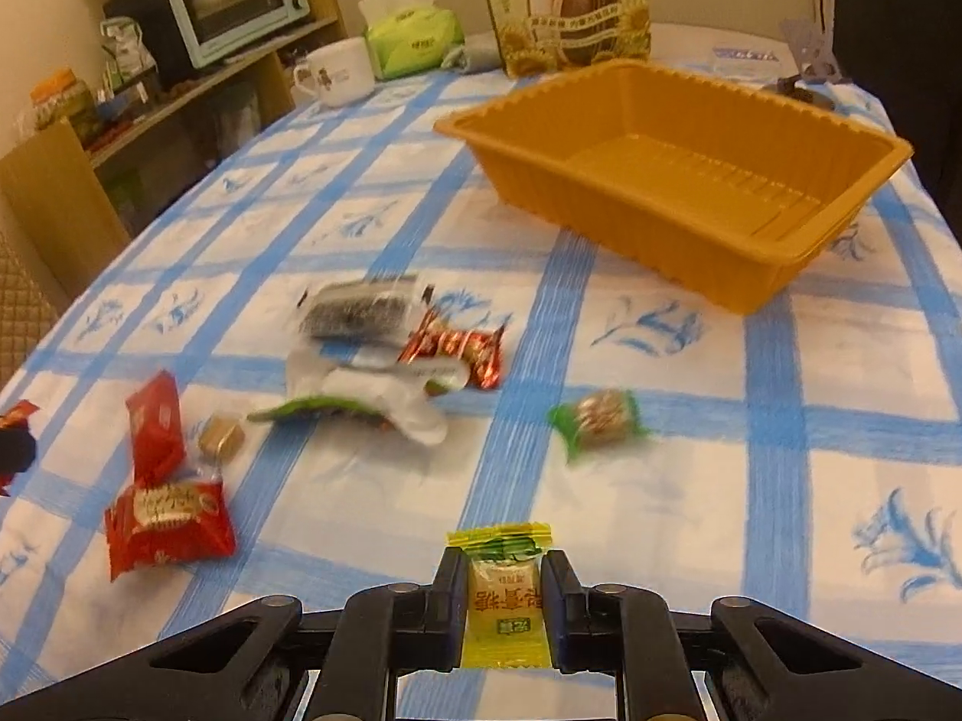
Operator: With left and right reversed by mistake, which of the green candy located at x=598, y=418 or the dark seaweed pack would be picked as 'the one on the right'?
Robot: the dark seaweed pack
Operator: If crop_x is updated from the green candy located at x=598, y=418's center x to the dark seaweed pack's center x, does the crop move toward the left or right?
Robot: left
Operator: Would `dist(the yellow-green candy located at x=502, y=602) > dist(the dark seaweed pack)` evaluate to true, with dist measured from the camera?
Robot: no
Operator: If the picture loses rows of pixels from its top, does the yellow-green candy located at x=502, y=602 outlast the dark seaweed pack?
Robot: yes
